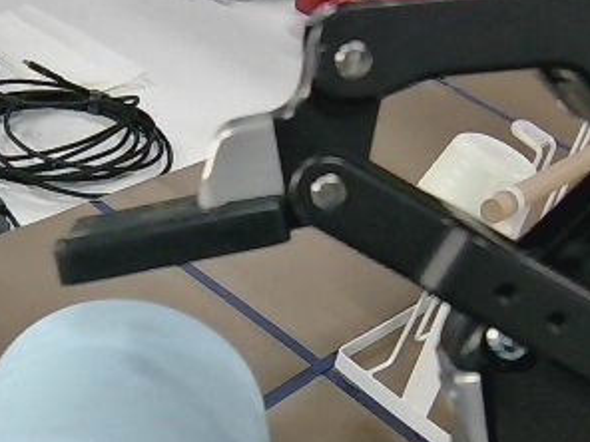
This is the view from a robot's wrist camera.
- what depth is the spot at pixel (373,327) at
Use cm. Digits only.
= 66.6
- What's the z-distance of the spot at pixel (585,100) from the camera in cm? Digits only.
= 15.1
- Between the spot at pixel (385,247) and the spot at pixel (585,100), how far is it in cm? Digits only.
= 4.0
